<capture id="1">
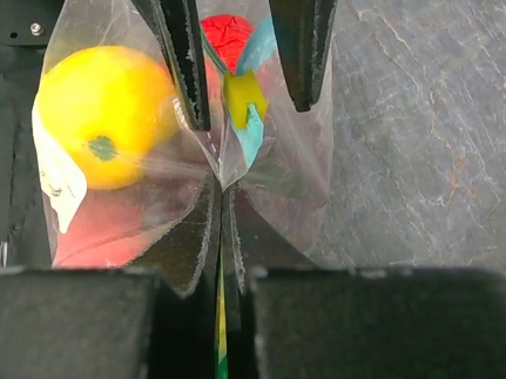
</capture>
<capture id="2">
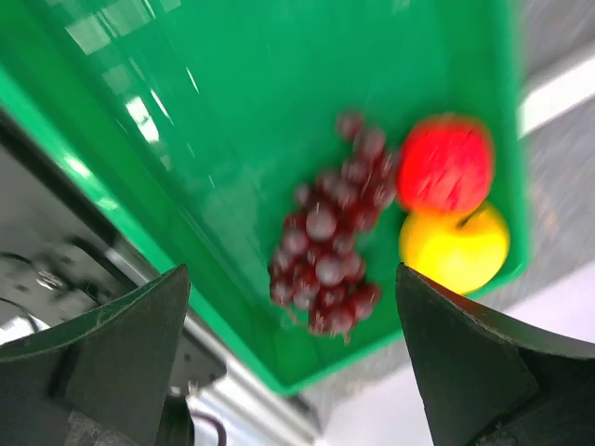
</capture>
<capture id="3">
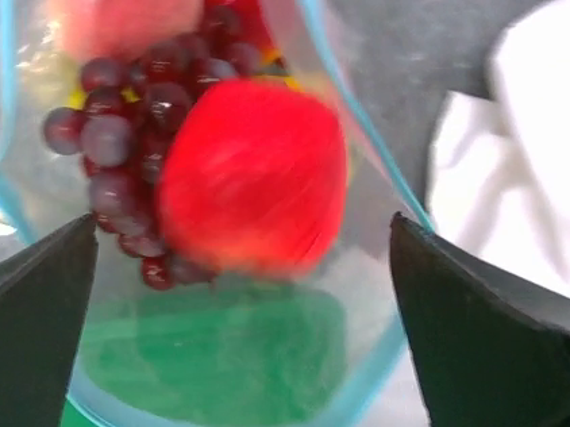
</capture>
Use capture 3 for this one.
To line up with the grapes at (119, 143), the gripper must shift left.
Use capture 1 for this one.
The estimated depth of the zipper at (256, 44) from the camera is sixteen centimetres.
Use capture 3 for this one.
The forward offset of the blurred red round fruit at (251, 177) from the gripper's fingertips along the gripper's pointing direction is two centimetres.
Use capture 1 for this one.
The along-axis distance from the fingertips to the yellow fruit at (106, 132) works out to seven centimetres.
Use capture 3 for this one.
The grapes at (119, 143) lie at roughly nineteen centimetres from the camera.
